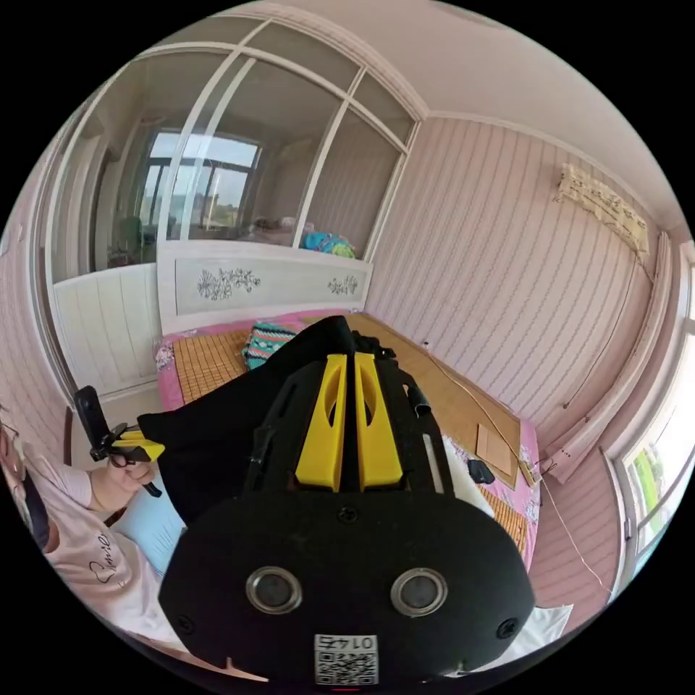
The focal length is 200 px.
<question>How far is the surface at (502,284) from me, looking through this camera? Report lengths in m.</question>
<answer>1.22 m</answer>
<question>between the surface at (379,297) and the surface at (505,305) which is further from camera</question>
<answer>The surface at (379,297)</answer>
<question>For the surface at (230,278) and the surface at (399,313), whose distance to the camera is larger?</question>
<answer>The surface at (399,313)</answer>
<question>Going by depth from the camera, is the surface at (352,315) the nearer one relative to the surface at (514,369)?</question>
<answer>No</answer>
<question>how far away is the surface at (505,305) from the surface at (399,313)
Report lengths in m.</question>
<answer>0.94 m</answer>
<question>Judging from the image, how far is the surface at (379,297) from the surface at (230,278)? Report lengths in m.</question>
<answer>1.38 m</answer>
